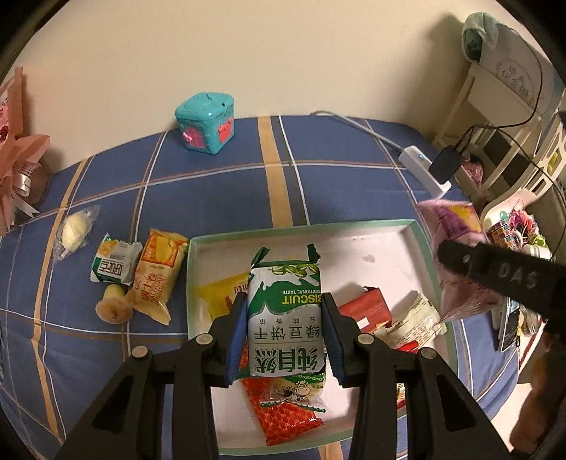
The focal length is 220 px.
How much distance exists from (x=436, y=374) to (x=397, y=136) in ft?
1.643

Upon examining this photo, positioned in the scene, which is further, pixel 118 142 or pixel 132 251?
pixel 118 142

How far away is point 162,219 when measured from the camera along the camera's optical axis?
0.853 feet

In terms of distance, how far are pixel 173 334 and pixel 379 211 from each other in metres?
0.310

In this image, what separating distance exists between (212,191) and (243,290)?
165mm

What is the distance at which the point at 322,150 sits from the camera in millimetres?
343

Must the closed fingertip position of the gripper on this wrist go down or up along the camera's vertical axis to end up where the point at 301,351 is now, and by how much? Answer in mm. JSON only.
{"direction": "down", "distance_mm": 20}

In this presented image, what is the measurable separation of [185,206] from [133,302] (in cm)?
14.3

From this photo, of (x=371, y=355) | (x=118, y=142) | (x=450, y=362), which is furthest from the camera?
(x=118, y=142)

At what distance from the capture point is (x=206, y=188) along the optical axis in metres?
0.289

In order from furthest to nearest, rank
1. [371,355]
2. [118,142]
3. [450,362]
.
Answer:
[118,142], [450,362], [371,355]

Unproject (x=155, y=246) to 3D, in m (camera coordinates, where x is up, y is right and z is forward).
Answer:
(-0.004, -0.141, 0.214)

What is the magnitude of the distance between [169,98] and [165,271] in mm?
329

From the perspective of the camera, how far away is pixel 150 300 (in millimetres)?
186

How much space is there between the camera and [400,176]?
33.8 centimetres

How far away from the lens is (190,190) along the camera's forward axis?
0.285 m

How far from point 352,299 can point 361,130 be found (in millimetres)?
351

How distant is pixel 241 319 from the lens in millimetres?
97

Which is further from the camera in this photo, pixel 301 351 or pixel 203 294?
pixel 203 294

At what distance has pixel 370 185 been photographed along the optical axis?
31.5 cm

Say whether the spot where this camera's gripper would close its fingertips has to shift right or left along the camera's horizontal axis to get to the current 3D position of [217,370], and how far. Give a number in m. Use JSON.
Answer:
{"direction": "left", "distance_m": 0.022}

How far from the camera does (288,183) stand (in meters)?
0.301

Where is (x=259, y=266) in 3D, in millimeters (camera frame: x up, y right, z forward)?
(-13, -12, 117)

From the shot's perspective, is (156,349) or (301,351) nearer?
(301,351)

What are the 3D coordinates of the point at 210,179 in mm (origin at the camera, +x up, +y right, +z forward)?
(92, -104, 296)

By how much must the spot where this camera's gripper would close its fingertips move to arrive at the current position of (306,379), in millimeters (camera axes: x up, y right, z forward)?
(-84, 21, 33)

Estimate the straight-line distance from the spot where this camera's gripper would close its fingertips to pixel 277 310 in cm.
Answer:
2.5
